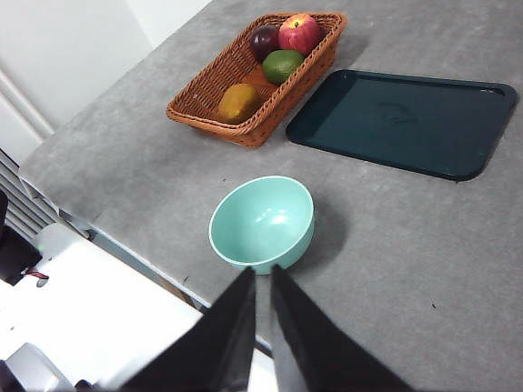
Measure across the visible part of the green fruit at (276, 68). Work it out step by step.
Actual size ≈ 6.3 cm
Edges: (266, 79), (295, 50)
Size in the image = sqrt((295 - 266)^2 + (79 - 50)^2) = 41 px
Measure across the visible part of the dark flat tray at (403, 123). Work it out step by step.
Actual size ≈ 27.3 cm
Edges: (295, 116), (501, 134)
Size in the image = sqrt((501 - 295)^2 + (134 - 116)^2) = 207 px
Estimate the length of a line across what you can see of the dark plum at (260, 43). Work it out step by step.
Actual size ≈ 5.1 cm
Edges: (251, 48), (277, 35)
Size in the image = sqrt((277 - 251)^2 + (48 - 35)^2) = 29 px
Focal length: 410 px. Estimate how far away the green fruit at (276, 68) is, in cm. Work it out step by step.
Distance = focal length * actual size / size in the image = 410 * 6.3 / 41 = 63.0 cm
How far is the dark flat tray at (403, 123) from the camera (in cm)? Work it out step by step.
Distance = focal length * actual size / size in the image = 410 * 27.3 / 207 = 54.1 cm
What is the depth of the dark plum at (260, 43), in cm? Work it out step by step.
Distance = focal length * actual size / size in the image = 410 * 5.1 / 29 = 72.1 cm
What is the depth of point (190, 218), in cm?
56.1
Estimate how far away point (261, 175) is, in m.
0.570
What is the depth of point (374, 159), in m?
0.513
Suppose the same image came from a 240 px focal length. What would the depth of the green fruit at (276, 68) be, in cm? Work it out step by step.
Distance = focal length * actual size / size in the image = 240 * 6.3 / 41 = 36.9 cm
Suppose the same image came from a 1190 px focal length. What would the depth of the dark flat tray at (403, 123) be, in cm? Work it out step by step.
Distance = focal length * actual size / size in the image = 1190 * 27.3 / 207 = 156.9 cm
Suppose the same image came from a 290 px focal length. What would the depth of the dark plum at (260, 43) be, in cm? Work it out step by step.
Distance = focal length * actual size / size in the image = 290 * 5.1 / 29 = 51.0 cm
